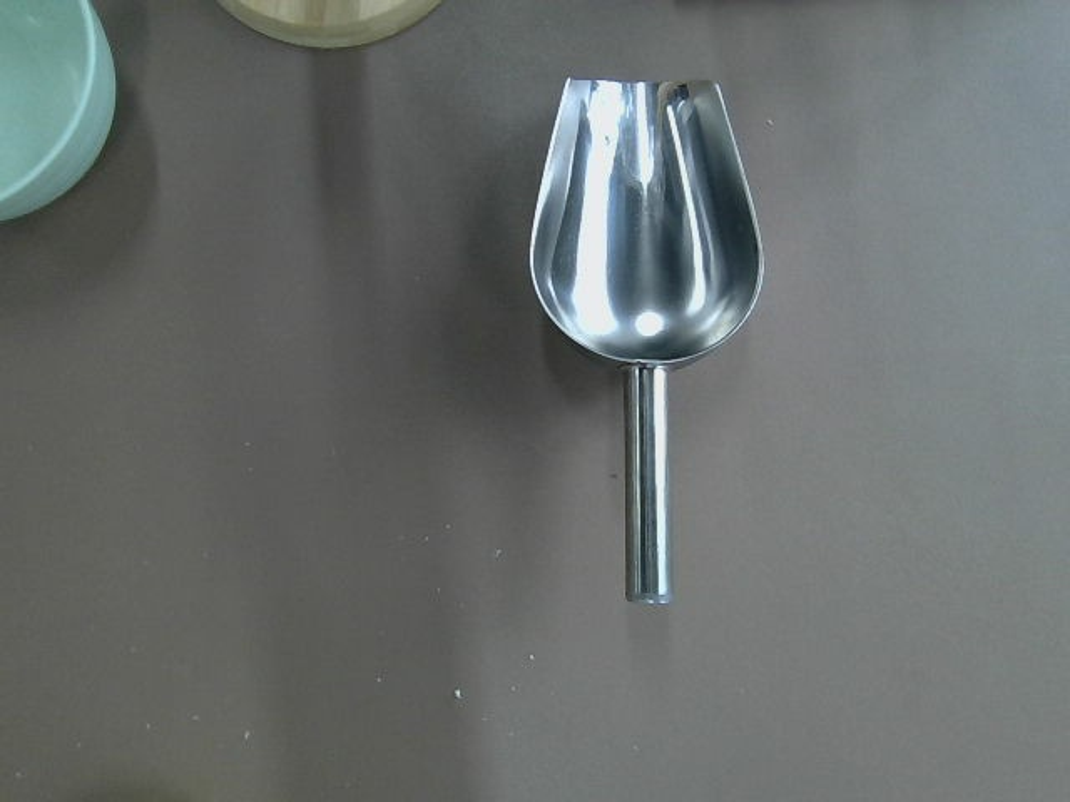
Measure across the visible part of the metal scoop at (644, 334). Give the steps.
Actual size ≈ 23.4 cm
Edge pixels: (638, 600), (651, 82)
Apparent size = √((651 − 638)² + (600 − 82)²) = 518 px
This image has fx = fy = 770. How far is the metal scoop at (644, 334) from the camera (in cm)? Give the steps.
Depth = focal length × actual size ÷ apparent size = 770 × 23.4 ÷ 518 = 34.8 cm
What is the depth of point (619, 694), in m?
0.350
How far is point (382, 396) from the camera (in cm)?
36.2
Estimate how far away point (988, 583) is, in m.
0.352
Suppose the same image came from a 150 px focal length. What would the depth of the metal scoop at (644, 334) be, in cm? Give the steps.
Depth = focal length × actual size ÷ apparent size = 150 × 23.4 ÷ 518 = 6.8 cm
